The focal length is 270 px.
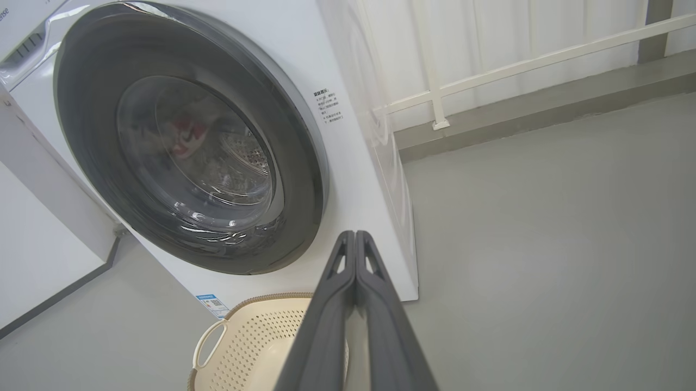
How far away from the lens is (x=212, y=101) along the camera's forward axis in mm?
409

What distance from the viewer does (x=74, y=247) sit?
125.7 centimetres

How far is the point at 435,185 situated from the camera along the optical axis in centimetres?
90.7

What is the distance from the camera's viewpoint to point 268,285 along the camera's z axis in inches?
23.64

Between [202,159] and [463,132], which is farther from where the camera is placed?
[463,132]

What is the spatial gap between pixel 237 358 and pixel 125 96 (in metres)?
0.534

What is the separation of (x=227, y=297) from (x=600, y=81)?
1458 mm

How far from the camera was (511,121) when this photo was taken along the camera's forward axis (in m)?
0.990

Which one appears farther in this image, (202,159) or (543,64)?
(543,64)

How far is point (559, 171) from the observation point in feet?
2.453

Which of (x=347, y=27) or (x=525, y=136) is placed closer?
(x=347, y=27)

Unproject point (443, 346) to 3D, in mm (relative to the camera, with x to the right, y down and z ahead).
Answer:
(175, 270, 465)

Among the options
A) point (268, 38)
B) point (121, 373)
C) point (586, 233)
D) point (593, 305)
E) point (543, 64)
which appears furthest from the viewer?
point (543, 64)

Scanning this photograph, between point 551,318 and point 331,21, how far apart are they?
571mm

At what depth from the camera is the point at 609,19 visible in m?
0.865

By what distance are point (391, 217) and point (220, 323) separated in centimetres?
42.0

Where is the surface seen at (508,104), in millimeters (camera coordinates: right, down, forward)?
(664, -367, 1065)

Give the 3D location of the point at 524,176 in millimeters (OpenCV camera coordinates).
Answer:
(538, -55, 786)

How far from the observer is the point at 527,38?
937 millimetres

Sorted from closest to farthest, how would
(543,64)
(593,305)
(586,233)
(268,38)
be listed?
(268,38), (593,305), (586,233), (543,64)

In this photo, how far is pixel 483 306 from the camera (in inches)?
19.68

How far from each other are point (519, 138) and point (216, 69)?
41.43 inches

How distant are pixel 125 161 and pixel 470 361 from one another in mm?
692
